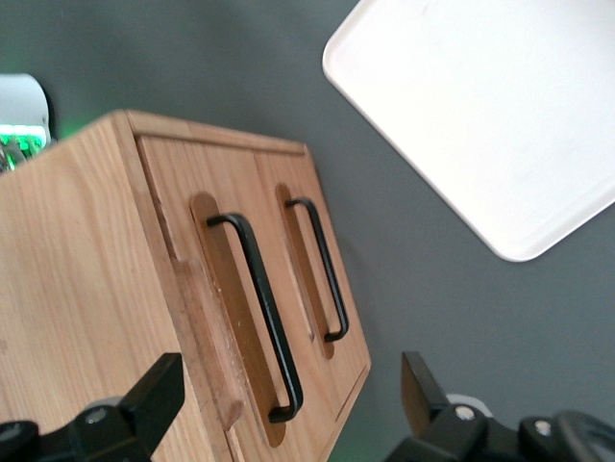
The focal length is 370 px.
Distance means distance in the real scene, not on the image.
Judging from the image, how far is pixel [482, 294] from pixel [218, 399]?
about 14.4 in
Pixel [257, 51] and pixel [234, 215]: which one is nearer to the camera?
pixel [234, 215]
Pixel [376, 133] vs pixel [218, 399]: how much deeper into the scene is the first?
about 9.6 in
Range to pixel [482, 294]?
about 18.9 in
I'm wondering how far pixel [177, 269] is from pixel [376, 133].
about 13.5 in
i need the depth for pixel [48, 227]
about 10.7 in
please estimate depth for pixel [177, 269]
about 10.0 in
